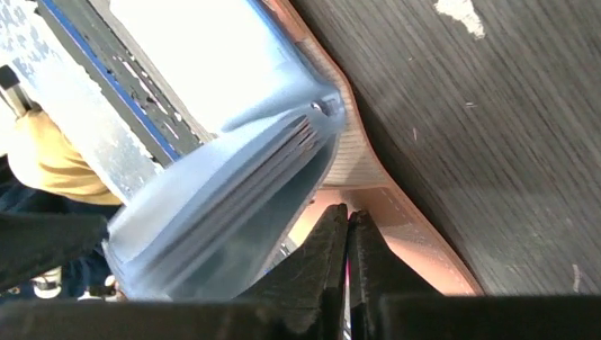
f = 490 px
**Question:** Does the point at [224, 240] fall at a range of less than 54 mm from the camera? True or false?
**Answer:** false

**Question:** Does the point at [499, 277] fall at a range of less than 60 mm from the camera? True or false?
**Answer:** false

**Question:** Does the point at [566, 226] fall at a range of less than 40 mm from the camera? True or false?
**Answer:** false

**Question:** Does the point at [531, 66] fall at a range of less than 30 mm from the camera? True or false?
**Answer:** false

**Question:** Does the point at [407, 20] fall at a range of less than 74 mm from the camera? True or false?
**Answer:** false

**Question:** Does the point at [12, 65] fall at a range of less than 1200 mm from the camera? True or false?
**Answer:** true

